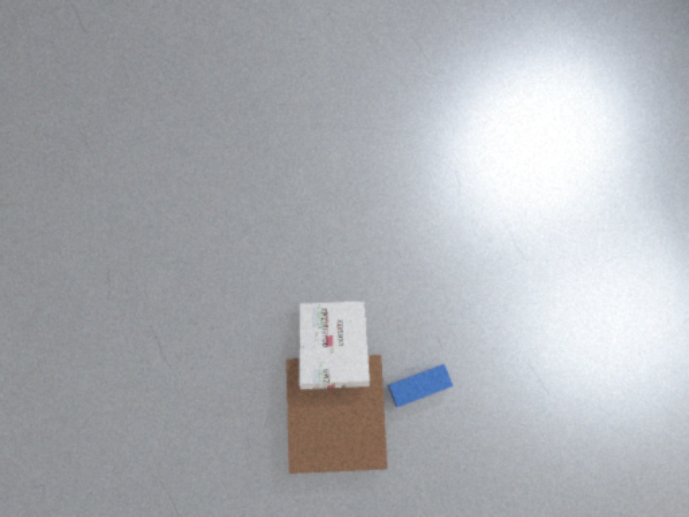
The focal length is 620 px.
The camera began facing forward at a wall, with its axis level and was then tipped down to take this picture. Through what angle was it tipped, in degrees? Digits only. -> 78
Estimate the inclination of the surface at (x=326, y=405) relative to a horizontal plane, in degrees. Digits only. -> 0
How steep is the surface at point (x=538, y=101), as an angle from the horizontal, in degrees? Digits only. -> 0
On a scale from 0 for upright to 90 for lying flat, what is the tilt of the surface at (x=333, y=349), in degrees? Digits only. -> 66
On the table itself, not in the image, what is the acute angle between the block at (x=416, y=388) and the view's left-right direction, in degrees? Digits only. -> 20
